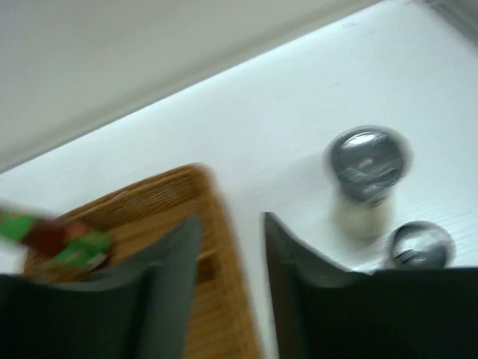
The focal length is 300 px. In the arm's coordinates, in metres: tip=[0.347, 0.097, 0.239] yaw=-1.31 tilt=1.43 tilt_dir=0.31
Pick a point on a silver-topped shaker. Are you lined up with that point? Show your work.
Silver-topped shaker: pixel (366, 168)
Where the gripper would land if lowered straight down: (301, 295)
Error right in the picture ≈ 0.082 m
Error up in the picture ≈ 0.069 m
Picture right, in the arm's axes = (cos(yaw), sin(yaw)) = (cos(-1.31), sin(-1.31)) = (0.258, -0.966)
Picture up, in the arm's axes = (-sin(yaw), cos(yaw)) = (0.966, 0.258)
Move = error right × picture right + error up × picture up = 0.082 × (0.258, -0.966) + 0.069 × (0.966, 0.258) = (0.088, -0.061) m
New position = tip + move = (0.347, 0.097) + (0.088, -0.061) = (0.435, 0.036) m
Length of the move = √(0.088² + (-0.061)²) = 0.107 m
Lined up (within 0.02 m)? 0.107 ≥ 0.02, so no
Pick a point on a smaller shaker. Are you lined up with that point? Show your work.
Smaller shaker: pixel (418, 244)
Where the gripper would land if lowered straight down: (301, 295)
Error right in the picture ≈ 0.108 m
Error up in the picture ≈ 0.013 m
Picture right, in the arm's axes = (cos(yaw), sin(yaw)) = (cos(-1.31), sin(-1.31)) = (0.258, -0.966)
Picture up, in the arm's axes = (-sin(yaw), cos(yaw)) = (0.966, 0.258)
Move = error right × picture right + error up × picture up = 0.108 × (0.258, -0.966) + 0.013 × (0.966, 0.258) = (0.040, -0.101) m
New position = tip + move = (0.347, 0.097) + (0.040, -0.101) = (0.387, -0.004) m
Length of the move = √(0.040² + (-0.101)²) = 0.109 m
Lined up (within 0.02 m)? 0.109 ≥ 0.02, so no
